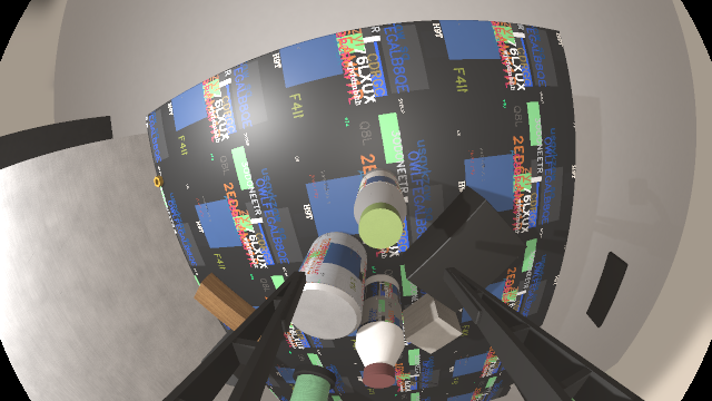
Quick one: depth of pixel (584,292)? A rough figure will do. 1288 mm
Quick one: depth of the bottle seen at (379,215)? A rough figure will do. 156 mm
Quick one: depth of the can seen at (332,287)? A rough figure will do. 188 mm
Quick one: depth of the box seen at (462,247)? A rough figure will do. 223 mm
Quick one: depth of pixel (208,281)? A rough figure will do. 319 mm
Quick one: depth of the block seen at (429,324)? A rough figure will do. 258 mm
